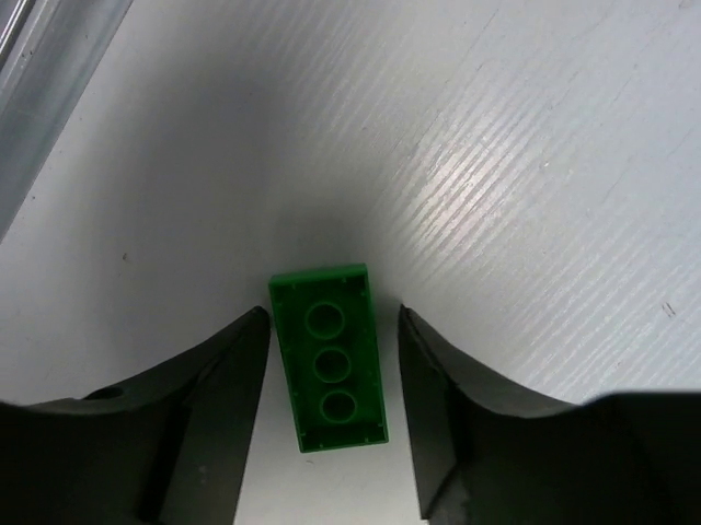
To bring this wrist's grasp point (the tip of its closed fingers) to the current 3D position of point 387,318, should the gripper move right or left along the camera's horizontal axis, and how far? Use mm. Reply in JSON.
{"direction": "right", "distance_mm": 19}

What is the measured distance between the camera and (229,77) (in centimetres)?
13.1

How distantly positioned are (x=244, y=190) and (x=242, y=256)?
22mm

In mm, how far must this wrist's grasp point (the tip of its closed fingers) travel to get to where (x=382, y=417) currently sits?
40

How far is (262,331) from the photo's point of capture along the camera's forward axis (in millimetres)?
136

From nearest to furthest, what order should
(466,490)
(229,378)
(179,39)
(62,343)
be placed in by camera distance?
(466,490) → (229,378) → (179,39) → (62,343)

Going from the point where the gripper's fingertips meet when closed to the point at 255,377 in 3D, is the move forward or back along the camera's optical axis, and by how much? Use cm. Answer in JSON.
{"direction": "back", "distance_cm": 2.4}

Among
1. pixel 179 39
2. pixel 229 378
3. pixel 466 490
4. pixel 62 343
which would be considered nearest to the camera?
pixel 466 490

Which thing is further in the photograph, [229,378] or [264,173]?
[264,173]

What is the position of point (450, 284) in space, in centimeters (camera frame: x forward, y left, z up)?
(14.9, -3.5, -0.6)

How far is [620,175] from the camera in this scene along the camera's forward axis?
14.0cm

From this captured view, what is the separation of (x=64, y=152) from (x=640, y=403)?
0.16 metres

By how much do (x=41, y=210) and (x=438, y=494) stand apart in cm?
14.8

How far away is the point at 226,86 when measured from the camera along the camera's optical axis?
13.2cm

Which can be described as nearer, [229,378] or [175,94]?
[229,378]

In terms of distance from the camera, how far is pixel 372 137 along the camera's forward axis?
0.446 ft

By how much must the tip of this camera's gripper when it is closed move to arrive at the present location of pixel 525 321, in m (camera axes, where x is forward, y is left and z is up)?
(0.003, -0.069, -0.002)

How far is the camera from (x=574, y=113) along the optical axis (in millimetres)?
135

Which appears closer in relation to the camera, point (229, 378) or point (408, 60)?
point (229, 378)

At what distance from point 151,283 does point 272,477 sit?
89 millimetres

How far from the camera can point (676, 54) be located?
0.13 metres

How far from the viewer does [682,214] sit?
144 mm

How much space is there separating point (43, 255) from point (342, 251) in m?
0.10

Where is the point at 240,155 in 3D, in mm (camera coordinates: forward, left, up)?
(137, 35, 36)

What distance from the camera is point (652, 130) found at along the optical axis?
0.448 ft

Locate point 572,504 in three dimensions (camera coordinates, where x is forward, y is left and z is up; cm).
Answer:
(4.0, -2.1, -2.2)
